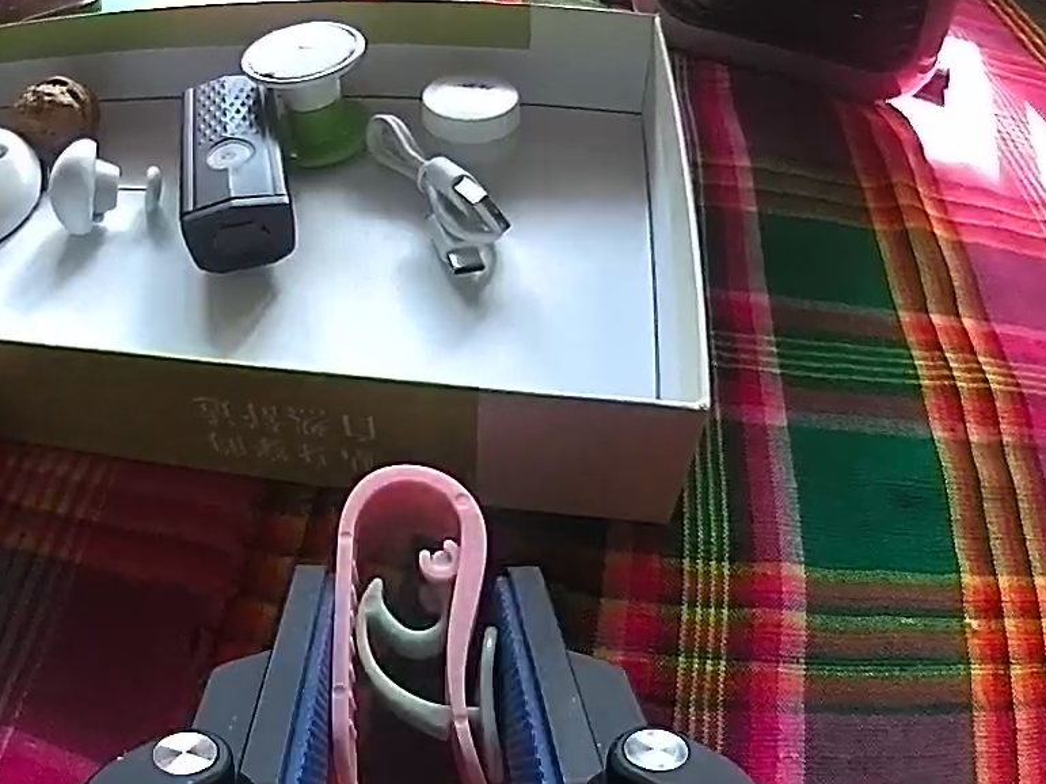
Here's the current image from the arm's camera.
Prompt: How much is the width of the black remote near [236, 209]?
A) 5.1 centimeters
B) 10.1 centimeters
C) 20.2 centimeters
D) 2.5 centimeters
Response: D

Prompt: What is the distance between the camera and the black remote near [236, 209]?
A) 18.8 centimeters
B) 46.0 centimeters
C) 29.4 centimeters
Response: A

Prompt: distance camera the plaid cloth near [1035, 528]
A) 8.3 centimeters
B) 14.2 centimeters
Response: B

